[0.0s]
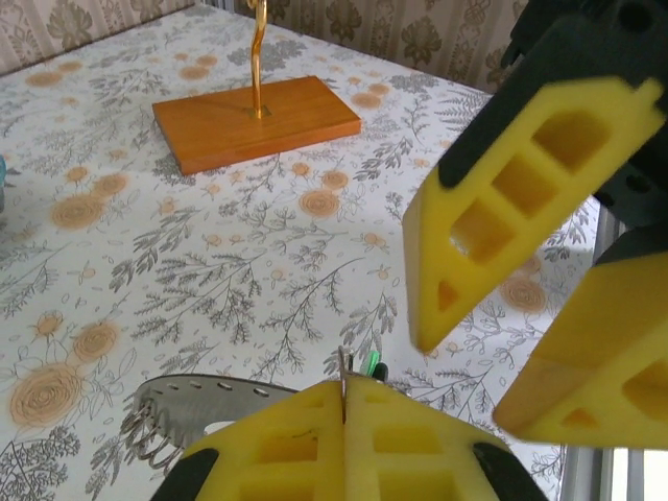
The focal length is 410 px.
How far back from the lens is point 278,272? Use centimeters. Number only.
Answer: 33.9
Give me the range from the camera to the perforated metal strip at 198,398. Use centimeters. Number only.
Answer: 12.1
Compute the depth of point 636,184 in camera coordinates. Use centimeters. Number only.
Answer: 11.2
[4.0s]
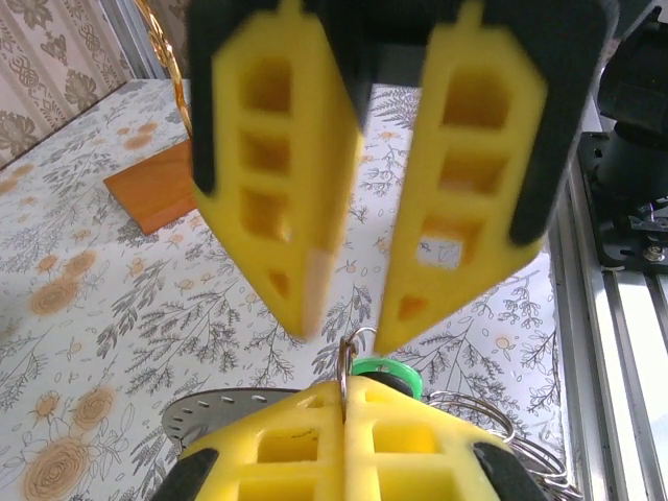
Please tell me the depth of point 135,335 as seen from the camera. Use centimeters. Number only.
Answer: 33.5
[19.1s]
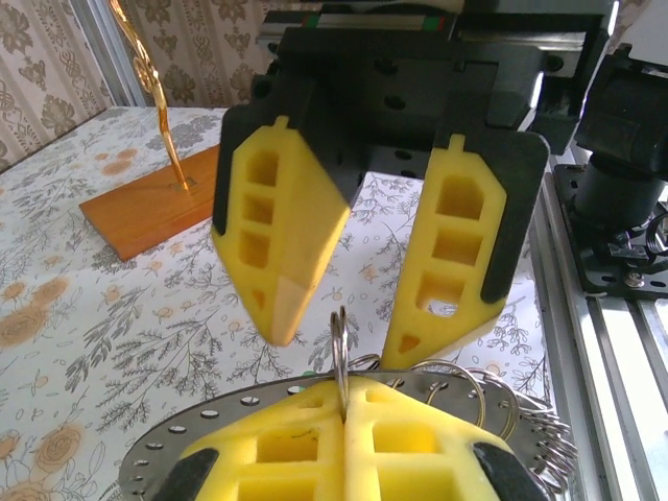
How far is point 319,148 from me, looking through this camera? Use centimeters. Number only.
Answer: 12.3
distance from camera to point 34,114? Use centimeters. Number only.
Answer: 63.7
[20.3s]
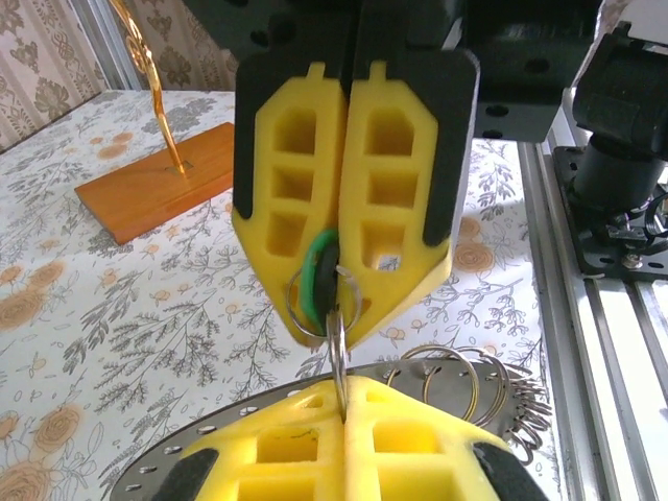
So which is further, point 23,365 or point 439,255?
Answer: point 23,365
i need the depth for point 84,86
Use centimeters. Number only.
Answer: 71.9
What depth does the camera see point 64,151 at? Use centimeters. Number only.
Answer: 57.3
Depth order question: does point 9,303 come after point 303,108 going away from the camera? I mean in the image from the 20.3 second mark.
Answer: Yes.
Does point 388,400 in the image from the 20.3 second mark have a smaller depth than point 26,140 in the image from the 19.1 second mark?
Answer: Yes.
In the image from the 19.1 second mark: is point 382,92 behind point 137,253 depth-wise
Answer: No.
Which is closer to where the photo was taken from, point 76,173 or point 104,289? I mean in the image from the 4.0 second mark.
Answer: point 104,289
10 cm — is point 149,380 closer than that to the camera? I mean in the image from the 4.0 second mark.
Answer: No.
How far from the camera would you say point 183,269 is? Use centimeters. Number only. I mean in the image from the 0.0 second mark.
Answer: 33.1
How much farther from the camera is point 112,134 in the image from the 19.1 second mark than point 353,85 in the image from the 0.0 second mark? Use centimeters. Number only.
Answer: 9.1
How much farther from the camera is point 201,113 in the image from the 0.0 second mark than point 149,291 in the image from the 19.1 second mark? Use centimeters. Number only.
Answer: 8.3
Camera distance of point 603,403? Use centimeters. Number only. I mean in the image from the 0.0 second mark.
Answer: 7.7
